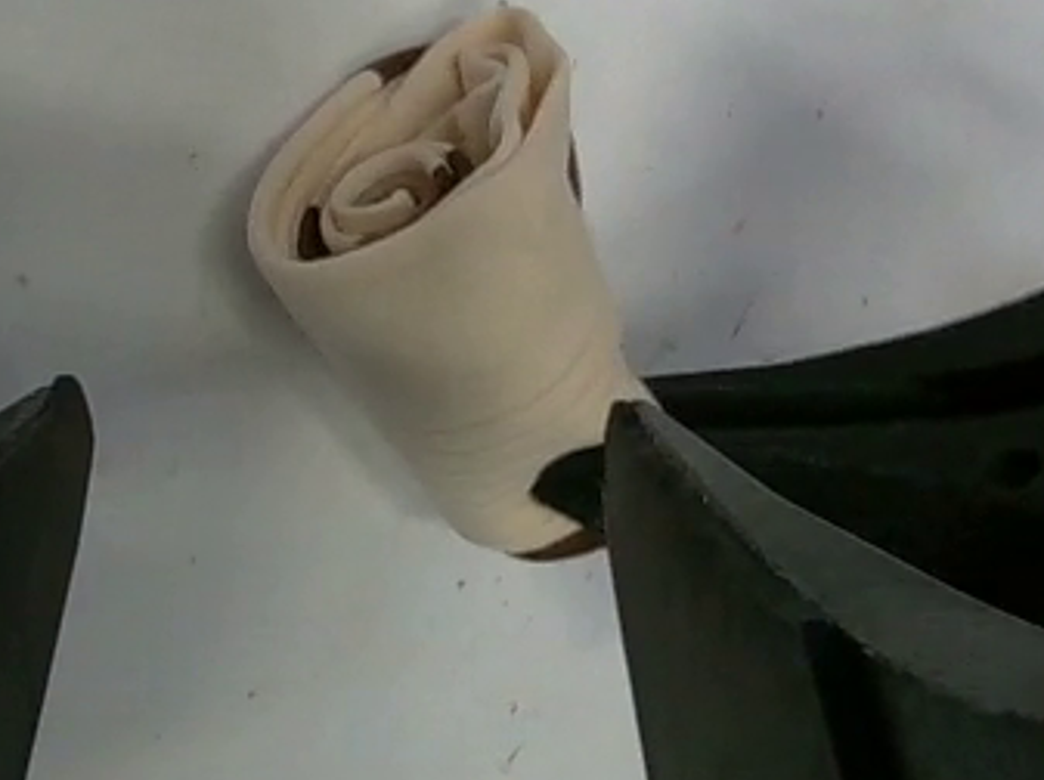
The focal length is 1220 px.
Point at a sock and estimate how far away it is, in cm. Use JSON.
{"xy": [413, 224], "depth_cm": 18.6}
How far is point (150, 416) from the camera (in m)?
0.21
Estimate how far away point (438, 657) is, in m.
0.27
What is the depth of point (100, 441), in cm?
20.6
